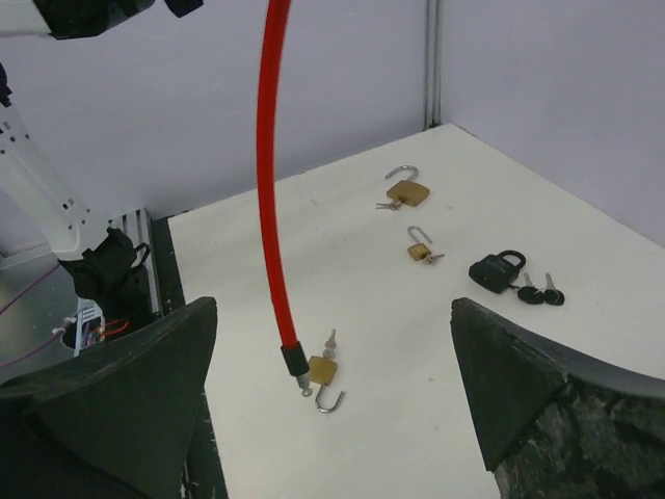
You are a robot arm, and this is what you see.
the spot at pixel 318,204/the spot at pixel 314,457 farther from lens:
the spot at pixel 318,204
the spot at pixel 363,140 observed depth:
101 centimeters
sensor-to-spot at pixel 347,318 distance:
59 centimeters
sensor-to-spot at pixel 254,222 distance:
79 centimeters
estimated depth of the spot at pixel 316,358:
54 centimeters
